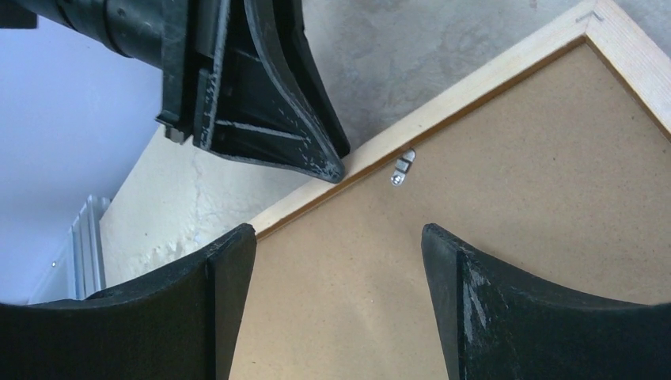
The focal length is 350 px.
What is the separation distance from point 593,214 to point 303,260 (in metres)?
0.165

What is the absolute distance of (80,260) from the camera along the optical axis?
505 millimetres

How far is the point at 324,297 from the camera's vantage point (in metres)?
0.220

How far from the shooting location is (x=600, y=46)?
5.70 inches

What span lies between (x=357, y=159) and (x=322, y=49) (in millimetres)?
121

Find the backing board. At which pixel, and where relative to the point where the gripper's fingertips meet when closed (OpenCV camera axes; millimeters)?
[475,205], offset (68, -10, 21)

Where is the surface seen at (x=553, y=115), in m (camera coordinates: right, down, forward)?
(0.096, -0.036, 0.155)

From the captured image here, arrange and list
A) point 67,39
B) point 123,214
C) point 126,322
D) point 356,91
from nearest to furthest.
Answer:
point 126,322
point 356,91
point 67,39
point 123,214

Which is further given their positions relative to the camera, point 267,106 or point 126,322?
point 267,106

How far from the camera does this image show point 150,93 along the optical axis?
0.461m

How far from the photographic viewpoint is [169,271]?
9.2cm

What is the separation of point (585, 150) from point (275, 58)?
143 mm

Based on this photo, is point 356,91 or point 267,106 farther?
point 356,91

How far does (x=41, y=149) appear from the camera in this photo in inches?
17.40

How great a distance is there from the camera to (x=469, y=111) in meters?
0.179

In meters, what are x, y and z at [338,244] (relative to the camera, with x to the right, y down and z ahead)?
(-0.002, 0.031, 0.222)

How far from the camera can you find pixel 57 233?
1.794 ft

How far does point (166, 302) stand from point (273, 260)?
179 millimetres
